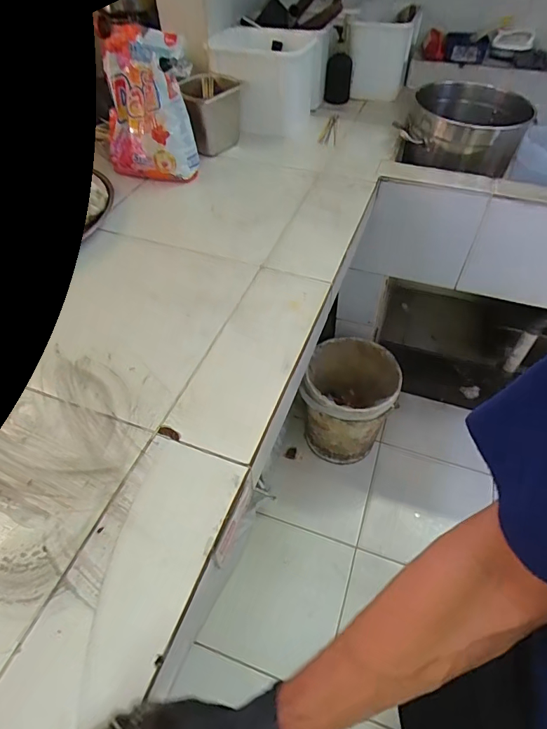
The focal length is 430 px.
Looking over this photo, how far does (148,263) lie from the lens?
33.00 inches

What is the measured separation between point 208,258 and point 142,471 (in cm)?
42.2

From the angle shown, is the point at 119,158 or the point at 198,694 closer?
the point at 119,158

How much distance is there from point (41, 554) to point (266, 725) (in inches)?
12.59

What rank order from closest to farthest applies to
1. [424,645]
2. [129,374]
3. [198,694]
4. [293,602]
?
1. [424,645]
2. [129,374]
3. [198,694]
4. [293,602]

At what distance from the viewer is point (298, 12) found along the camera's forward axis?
1.257 m

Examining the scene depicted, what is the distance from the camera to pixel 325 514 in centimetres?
148.3

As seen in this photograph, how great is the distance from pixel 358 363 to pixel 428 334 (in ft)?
2.040

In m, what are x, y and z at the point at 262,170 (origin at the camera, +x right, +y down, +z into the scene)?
(-0.028, -0.499, 1.109)

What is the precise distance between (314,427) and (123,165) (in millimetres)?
976

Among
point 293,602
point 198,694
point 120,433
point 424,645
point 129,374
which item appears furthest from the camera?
point 293,602

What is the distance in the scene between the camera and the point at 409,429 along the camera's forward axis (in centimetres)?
172.5

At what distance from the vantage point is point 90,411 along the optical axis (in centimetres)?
63.2

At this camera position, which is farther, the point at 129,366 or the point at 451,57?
the point at 451,57

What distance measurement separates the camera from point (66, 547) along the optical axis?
0.511m

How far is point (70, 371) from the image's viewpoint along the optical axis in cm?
68.4

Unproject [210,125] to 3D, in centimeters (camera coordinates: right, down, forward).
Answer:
(-16.7, -63.5, 114.3)

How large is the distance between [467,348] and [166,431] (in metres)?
1.721

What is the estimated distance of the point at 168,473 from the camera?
56.4cm

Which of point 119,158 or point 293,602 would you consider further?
point 293,602

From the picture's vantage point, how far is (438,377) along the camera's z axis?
2080mm

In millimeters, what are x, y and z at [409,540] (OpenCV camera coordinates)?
(474, 610, 1495)

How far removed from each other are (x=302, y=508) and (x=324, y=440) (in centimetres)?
24.2
